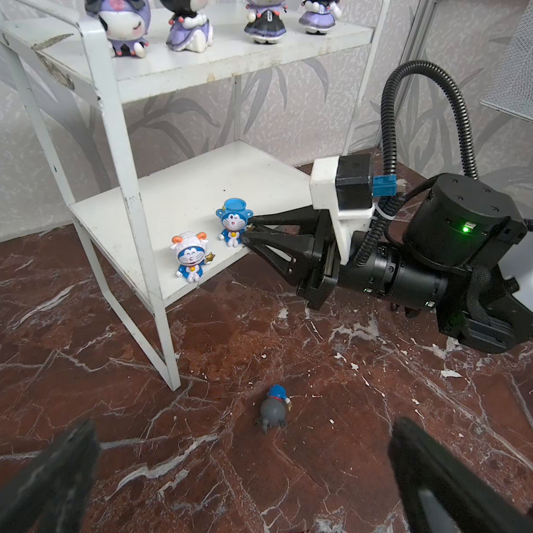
To bring the tool in line with the white-capped Doraemon figurine at 188,243, nudge it left.
To bring the tool in line with the grey toy, nudge it right.
Projected onto the approach axis, the distance from the fingertips to the blue figurine at 235,215 comes to 9.2 in.
The side-to-side move that centers the gripper on the blue figurine at 235,215 is 0.2 in left.
